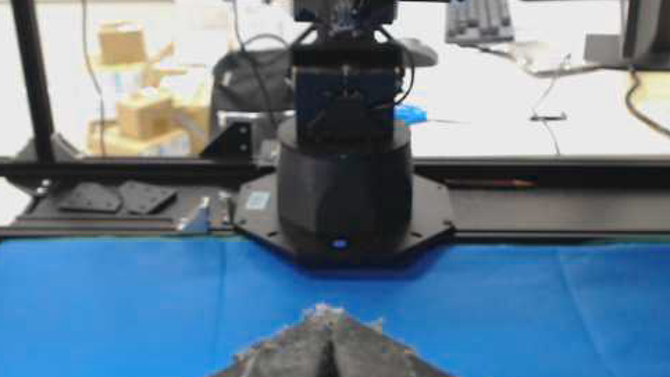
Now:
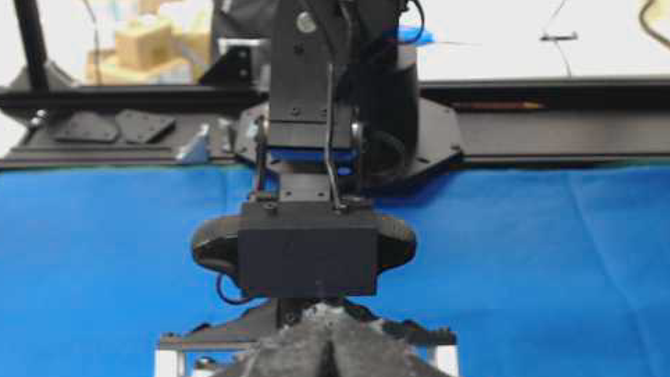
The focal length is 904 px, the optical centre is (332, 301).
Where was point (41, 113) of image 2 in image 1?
[46, 183]
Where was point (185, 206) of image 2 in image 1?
[184, 276]
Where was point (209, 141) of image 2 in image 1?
[209, 212]
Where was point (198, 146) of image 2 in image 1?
[198, 218]
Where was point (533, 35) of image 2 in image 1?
[522, 115]
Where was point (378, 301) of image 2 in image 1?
hidden
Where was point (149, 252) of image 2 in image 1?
[148, 320]
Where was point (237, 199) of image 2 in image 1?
[235, 269]
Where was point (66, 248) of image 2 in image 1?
[67, 315]
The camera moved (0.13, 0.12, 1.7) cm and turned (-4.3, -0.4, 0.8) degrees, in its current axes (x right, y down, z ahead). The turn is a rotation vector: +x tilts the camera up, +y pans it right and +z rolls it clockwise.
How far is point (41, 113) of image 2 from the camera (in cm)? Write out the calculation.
In image 1: (46, 183)
Lens distortion: small
With the camera's turn undone = (46, 183) rotated by (4.3, 0.4, -0.8) degrees = (47, 118)
Disparity in x = 47 - 41 = 6 px, too small to triangulate
Depth ≈ 91.5 cm
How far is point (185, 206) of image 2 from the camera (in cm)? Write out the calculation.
In image 1: (184, 276)
Lens distortion: small
With the camera's turn undone = (184, 276) rotated by (4.3, 0.4, -0.8) degrees = (189, 210)
Disparity in x = 189 - 185 = 4 px, too small to triangulate
Depth ≈ 74.7 cm
